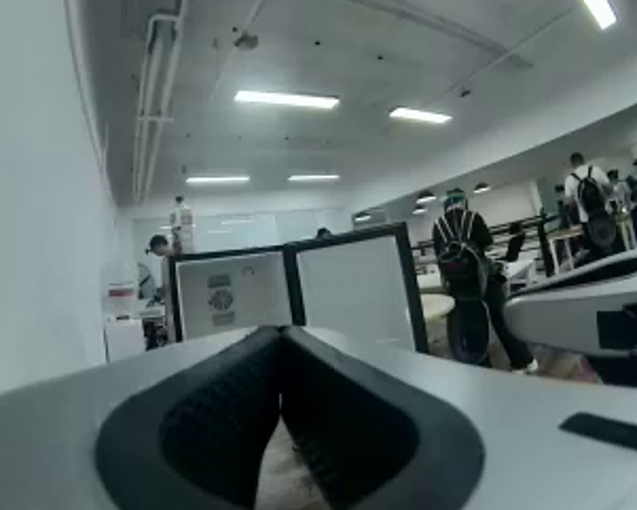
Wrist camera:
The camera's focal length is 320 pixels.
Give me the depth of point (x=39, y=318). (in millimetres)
700
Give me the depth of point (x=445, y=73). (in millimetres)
4469
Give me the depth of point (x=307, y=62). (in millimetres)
3653
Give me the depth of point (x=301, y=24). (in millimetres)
2916
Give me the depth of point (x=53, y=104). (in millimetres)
788
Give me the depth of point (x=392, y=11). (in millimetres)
2691
